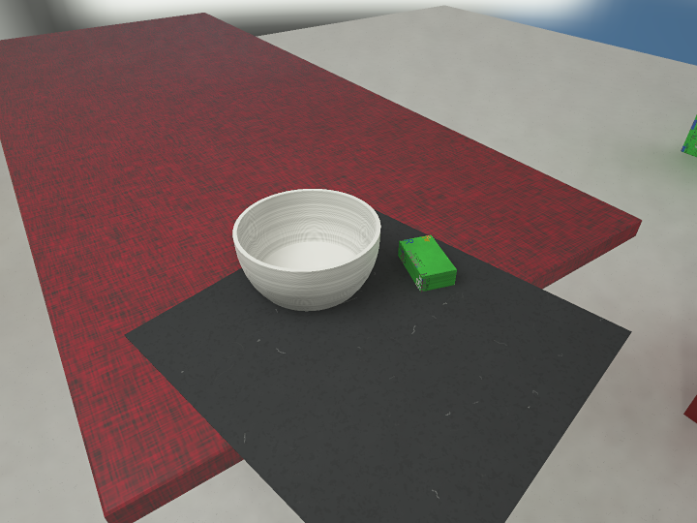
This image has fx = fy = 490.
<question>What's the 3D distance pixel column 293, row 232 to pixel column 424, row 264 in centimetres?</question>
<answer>16.9</answer>
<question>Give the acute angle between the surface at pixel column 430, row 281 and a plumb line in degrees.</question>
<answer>0</answer>
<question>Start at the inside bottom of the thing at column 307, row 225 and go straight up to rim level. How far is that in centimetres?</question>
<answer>6.4</answer>
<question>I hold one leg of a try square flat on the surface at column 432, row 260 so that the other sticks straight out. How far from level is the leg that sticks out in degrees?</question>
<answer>90</answer>
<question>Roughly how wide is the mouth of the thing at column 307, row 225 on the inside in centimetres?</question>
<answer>14.9</answer>
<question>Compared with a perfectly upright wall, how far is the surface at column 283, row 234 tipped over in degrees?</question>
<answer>23</answer>
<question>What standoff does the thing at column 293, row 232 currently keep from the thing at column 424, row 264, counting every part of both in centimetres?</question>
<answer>3.6</answer>
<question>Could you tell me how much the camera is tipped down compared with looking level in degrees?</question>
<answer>38</answer>
